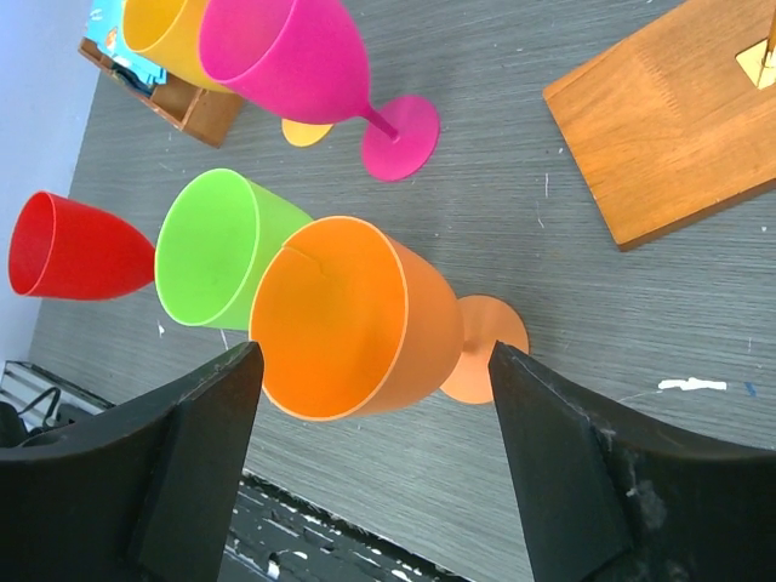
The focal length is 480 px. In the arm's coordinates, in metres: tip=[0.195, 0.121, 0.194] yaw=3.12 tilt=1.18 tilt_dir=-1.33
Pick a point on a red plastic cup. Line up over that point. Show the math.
Red plastic cup: at (74, 251)
Going straight down, the gripper lands at: (536, 381)
Gap right in the image ≈ -0.293 m
Gap up in the image ≈ 0.097 m
Image right, in the arm's axes = (cos(yaw), sin(yaw)) = (cos(3.12), sin(3.12)) = (-1.000, 0.022)
Image up, in the arm's axes = (-sin(yaw), cos(yaw)) = (-0.022, -1.000)
Move = gap right × image right + gap up × image up = -0.293 × (-1.000, 0.022) + 0.097 × (-0.022, -1.000) = (0.291, -0.103) m
New position = tip + move = (0.195, 0.121) + (0.291, -0.103) = (0.486, 0.018) m
Distance to move = √(0.291² + (-0.103)²) = 0.309 m
Already lined up (within 0.02 m)? 0.309 ≥ 0.02, so no
